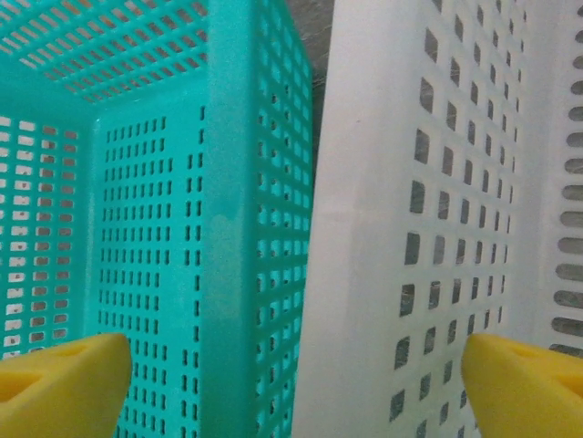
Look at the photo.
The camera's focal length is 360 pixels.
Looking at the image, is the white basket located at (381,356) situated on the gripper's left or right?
Confirmed: right.
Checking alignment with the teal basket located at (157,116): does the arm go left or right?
I'd say left.
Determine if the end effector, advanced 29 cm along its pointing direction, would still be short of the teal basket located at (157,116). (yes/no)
no
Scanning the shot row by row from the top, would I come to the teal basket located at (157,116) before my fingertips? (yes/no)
Yes.
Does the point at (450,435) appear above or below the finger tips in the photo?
In the photo, the point at (450,435) is below the finger tips.
